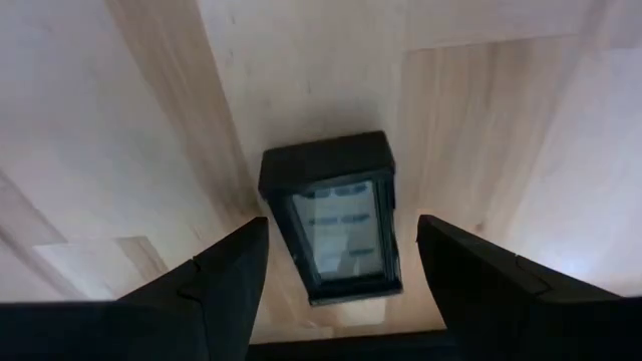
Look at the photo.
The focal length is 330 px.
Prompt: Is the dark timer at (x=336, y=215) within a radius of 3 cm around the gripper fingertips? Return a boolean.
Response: True

